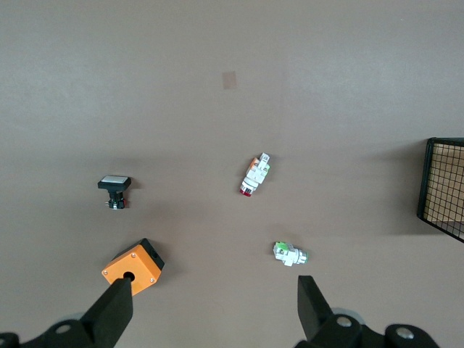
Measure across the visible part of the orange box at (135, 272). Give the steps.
Real size ≈ 8.1 cm
Opposite edges: (121, 252), (146, 288)
Apparent size = √((146 − 121)² + (288 − 252)²) = 44 px
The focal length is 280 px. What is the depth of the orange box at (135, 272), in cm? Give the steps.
Depth = focal length × real size ÷ apparent size = 280 × 8.1 ÷ 44 = 51.5 cm
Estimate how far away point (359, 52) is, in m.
0.483
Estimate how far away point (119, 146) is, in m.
0.522
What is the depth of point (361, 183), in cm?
53.3
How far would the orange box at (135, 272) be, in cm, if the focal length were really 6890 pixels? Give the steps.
Depth = focal length × real size ÷ apparent size = 6890 × 8.1 ÷ 44 = 1268.4 cm
